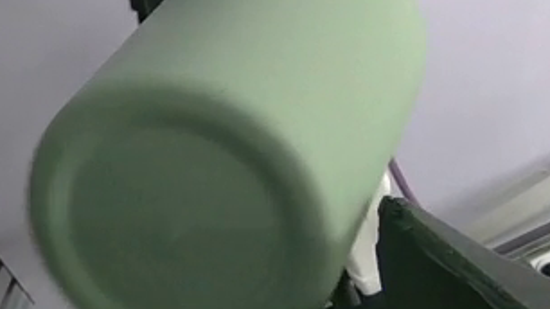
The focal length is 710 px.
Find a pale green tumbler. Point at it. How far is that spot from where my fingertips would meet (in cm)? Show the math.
Where the fingertips would meet: at (179, 207), depth ≈ 14.9 cm
Pale green tumbler: at (207, 173), depth ≈ 12.2 cm
Ahead = object depth − fingertip depth = 12.2 − 14.9 = -2.7 cm
Right of the fingertips ≈ 0.6 cm
Down from the fingertips ≈ -0.9 cm
Straight-line distance = √(ahead² + right² + down²) = √((-2.7)² + 0.6² + (-0.9)²) = 2.9 cm
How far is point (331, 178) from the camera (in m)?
0.125
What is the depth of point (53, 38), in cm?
81.7
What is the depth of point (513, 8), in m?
0.869
